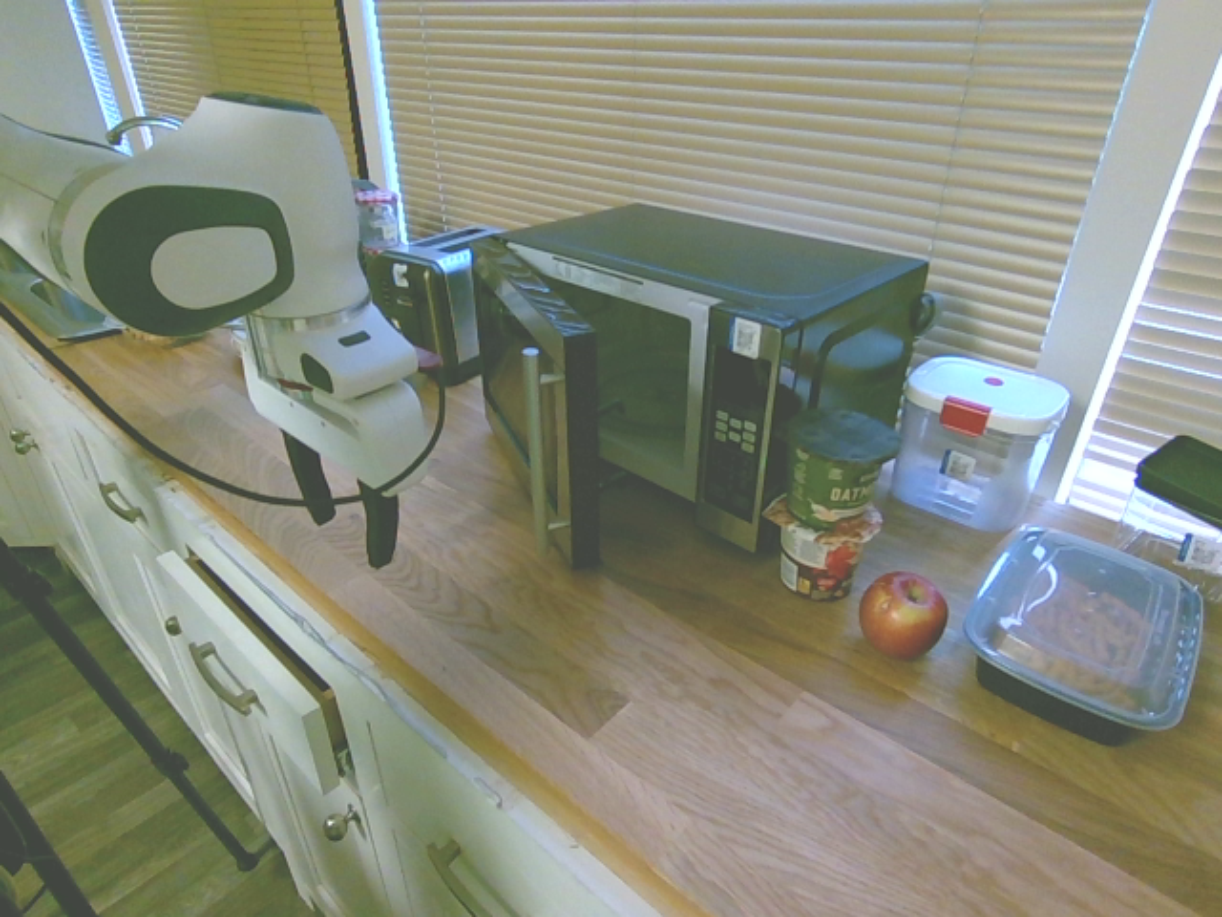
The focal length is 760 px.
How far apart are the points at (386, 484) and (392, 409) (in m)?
0.05
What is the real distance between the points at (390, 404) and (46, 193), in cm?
22.2
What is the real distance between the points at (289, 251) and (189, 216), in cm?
6.2
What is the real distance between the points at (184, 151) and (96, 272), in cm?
8.4
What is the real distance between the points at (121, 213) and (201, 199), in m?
0.04
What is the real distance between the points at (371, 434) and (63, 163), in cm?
23.2
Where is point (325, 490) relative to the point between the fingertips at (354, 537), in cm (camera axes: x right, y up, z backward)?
-2.8, 4.1, -0.9
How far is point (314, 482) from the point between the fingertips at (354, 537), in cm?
5.8
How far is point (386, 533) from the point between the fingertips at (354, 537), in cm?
6.0
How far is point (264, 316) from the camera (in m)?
0.51
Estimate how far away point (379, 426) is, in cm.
51.2
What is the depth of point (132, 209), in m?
0.40
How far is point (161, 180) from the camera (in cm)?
41.1
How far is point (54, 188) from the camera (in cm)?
43.0
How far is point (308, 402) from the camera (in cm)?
57.1
